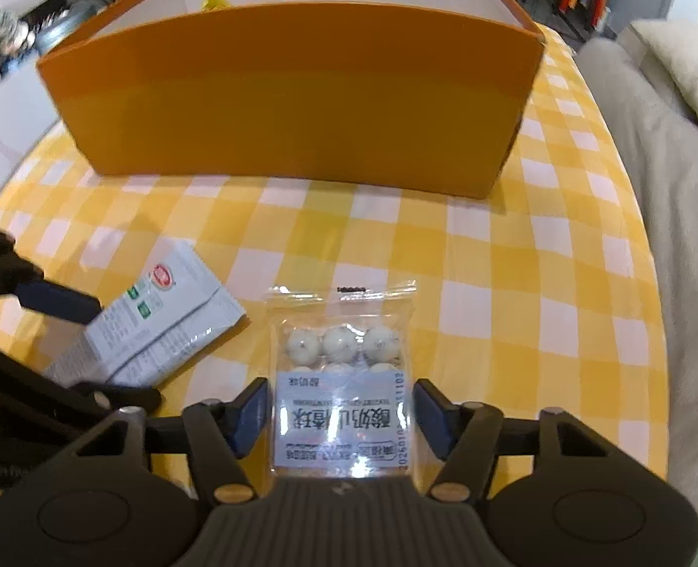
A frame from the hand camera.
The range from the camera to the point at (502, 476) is 0.134 m.
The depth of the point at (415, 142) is 0.190 m.
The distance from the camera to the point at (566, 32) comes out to 1.568 m.
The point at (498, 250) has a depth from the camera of 0.200 m.
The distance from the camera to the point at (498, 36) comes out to 0.128 m.
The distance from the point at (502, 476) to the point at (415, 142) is 0.172 m.
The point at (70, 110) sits 0.175 m from the camera.
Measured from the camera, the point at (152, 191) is 0.223 m away.
